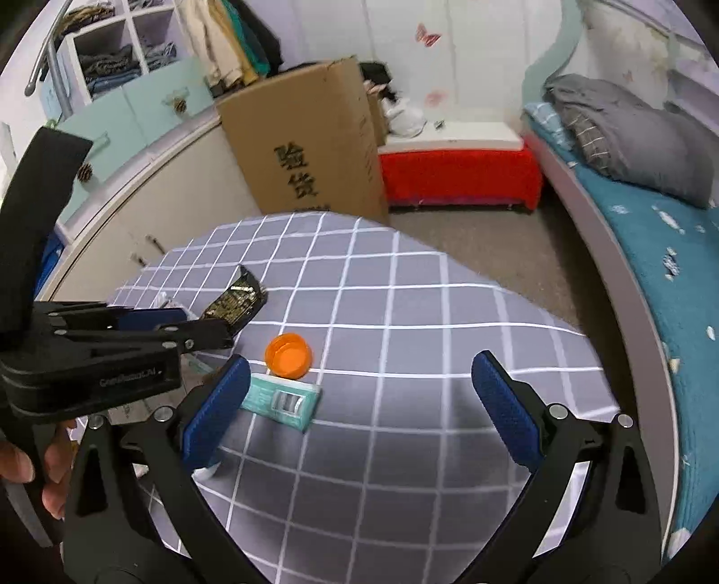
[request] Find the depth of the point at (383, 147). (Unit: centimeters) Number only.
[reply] 116.2
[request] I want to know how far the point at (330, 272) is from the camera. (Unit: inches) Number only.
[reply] 8.7
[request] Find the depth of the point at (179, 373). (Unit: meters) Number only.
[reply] 0.089
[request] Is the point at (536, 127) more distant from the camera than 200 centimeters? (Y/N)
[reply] N
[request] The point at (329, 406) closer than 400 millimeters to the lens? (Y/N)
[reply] Y
